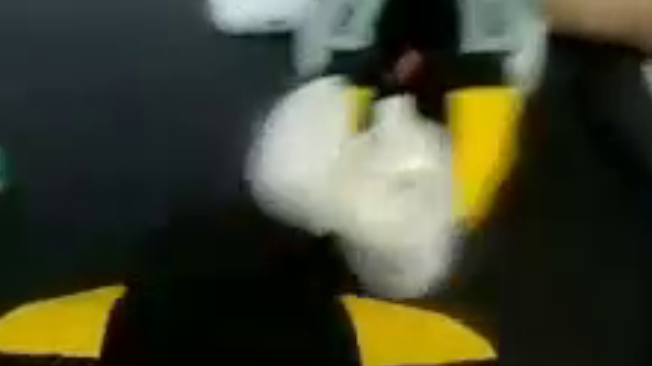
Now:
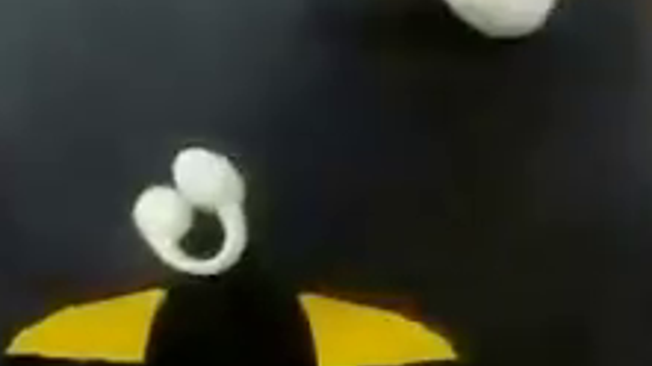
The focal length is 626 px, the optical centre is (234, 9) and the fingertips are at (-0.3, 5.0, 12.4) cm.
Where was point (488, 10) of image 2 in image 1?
[382, 271]
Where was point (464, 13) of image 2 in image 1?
[360, 270]
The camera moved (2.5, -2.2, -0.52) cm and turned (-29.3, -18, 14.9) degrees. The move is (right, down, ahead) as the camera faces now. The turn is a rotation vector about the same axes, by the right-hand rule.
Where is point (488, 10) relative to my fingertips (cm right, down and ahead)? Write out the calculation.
Same point in image 1: (382, 271)
Lens distortion: large, but it has little effect on this depth
With the camera's turn undone = (382, 271) rotated by (29.3, 18, -14.9) degrees = (626, -128)
Shift in x = 626 − 488 = 138 px
Pixels from centre = 626 − 234 = 392 px
Depth = (focal length × move right − pixels from centre × move ahead) / shift = (626 × 2.5 − 392 × (-0.52)) / 138 = (1565 − (-203.84)) / 138 = 1768.84 / 138 = 12.8 cm
Right of the camera ≈ 5.5 cm
Down from the camera ≈ 0.0 cm
Offset = (right, down, depth) − fingertips = (5.5, 0.0, 12.8) − (-0.3, 5.0, 12.4) = (5.8, -5.0, 0.4) cm
If I closed now, would that point be between the fingertips? no
